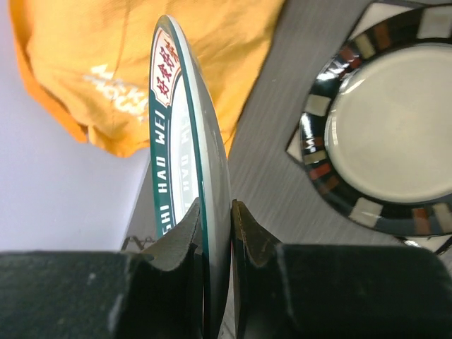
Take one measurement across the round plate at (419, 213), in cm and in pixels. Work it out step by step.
Actual size ≈ 21.6 cm
Opposite edges: (376, 25), (376, 229)
Size in the image = 229 - 25 = 204 px
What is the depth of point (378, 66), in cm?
30.2
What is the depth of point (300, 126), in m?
0.352
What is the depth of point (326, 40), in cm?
37.0
